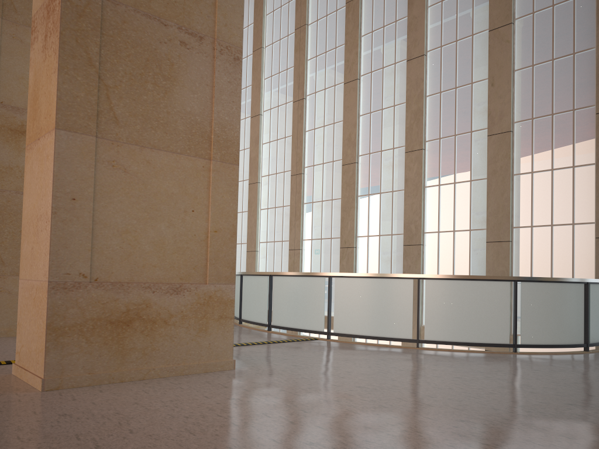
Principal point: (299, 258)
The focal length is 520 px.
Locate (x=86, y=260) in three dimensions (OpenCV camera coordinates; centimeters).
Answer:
(-298, 3, 726)

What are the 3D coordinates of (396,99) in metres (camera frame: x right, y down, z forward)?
(3.78, -6.16, 20.07)

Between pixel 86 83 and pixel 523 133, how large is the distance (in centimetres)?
1352

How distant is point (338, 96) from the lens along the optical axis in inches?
885

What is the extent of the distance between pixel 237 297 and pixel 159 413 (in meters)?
12.1

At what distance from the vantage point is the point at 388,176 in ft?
66.2

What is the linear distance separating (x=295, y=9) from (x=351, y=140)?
8.21 metres

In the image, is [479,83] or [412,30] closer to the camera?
[479,83]

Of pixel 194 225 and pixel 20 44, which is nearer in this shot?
pixel 194 225

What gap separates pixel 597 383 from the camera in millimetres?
8415

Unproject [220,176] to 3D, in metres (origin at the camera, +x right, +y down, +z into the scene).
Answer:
(-1.33, -1.38, 8.75)

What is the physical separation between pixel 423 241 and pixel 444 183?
85.6 inches

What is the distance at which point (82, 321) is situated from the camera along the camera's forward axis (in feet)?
23.6

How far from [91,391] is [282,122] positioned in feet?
66.7

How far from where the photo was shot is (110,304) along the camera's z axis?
7471 millimetres

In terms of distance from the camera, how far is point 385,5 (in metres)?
20.7

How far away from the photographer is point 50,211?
6.99 metres

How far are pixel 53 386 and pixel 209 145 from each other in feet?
14.4

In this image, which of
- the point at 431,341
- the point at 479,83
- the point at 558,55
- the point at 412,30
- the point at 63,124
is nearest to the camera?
the point at 63,124

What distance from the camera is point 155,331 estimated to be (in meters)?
7.93

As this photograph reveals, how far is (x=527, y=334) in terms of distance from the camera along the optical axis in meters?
11.9

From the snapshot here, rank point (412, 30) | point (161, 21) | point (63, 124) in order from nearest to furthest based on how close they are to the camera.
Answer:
point (63, 124) → point (161, 21) → point (412, 30)

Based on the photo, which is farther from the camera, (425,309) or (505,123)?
(505,123)
